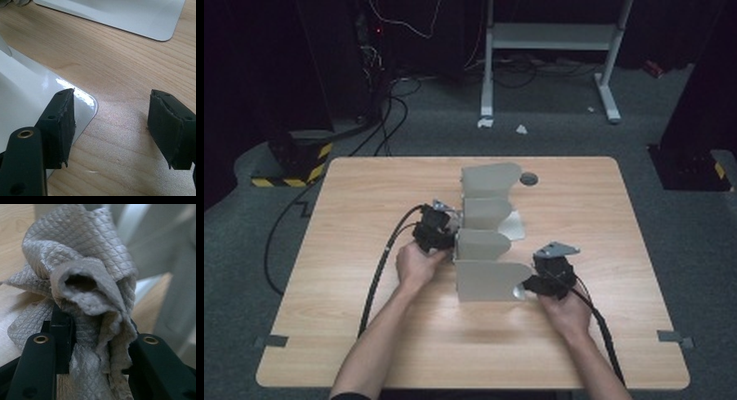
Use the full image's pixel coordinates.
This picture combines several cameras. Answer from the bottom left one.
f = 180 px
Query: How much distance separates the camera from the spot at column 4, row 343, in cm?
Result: 10.6 centimetres
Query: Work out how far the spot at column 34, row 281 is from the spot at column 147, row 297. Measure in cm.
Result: 9.2 centimetres
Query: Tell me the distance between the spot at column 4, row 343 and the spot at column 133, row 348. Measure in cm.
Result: 8.0 centimetres
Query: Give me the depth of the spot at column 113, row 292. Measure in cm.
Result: 7.3 centimetres
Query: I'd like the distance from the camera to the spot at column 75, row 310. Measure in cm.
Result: 8.2 centimetres
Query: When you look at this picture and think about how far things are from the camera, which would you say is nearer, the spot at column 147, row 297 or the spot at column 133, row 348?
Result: the spot at column 133, row 348
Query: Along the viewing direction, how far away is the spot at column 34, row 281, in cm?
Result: 9.4 centimetres
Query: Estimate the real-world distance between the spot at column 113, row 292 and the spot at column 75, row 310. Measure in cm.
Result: 2.0 centimetres
